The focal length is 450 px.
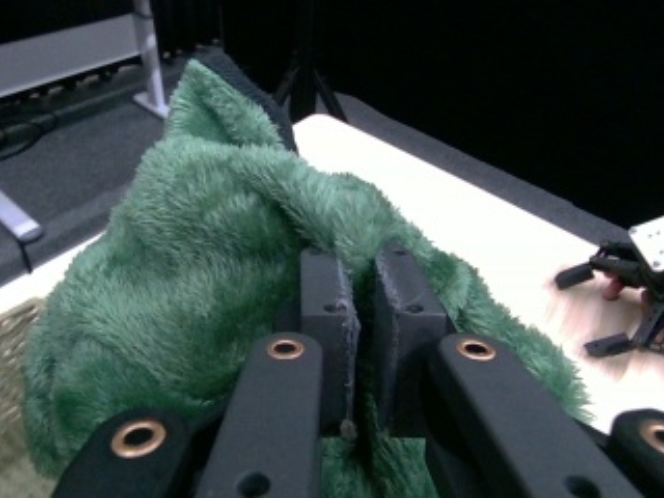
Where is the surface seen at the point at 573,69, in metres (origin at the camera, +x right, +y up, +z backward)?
(0.729, 0.543, -1.384)

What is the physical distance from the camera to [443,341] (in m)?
0.074

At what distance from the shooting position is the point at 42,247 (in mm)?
1297

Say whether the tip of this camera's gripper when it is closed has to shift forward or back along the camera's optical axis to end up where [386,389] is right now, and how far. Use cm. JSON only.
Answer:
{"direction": "back", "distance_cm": 3.1}

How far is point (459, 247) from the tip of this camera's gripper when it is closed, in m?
0.484

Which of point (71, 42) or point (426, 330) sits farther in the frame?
point (71, 42)

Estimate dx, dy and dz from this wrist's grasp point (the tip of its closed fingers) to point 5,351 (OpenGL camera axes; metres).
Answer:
(-0.234, -0.065, -0.190)

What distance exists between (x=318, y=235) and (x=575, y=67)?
5.156ft

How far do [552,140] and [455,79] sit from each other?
0.409 metres

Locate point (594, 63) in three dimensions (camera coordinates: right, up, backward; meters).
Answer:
(0.765, 0.543, -1.339)

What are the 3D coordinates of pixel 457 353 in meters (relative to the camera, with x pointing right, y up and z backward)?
(0.019, -0.016, -0.071)

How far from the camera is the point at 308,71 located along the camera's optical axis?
1.680 metres

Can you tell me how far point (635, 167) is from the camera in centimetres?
139.9

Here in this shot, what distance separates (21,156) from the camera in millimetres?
1569

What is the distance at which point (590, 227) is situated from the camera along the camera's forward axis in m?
1.597

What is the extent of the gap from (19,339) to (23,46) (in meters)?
1.505

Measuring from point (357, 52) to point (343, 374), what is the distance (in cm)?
203.6

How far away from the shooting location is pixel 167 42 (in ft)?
6.965

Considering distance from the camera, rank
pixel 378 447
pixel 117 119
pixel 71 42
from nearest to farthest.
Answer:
pixel 378 447
pixel 71 42
pixel 117 119

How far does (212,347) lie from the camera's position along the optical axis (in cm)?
10.5

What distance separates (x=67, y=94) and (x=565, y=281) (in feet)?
6.763

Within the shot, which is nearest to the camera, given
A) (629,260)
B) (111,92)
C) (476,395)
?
(476,395)

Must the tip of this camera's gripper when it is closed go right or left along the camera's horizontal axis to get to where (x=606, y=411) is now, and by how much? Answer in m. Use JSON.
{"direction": "right", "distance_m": 0.259}

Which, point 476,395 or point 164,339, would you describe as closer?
point 476,395

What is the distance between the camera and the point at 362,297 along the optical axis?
3.83 inches

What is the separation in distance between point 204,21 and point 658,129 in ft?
6.414

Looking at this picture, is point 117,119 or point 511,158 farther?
point 117,119
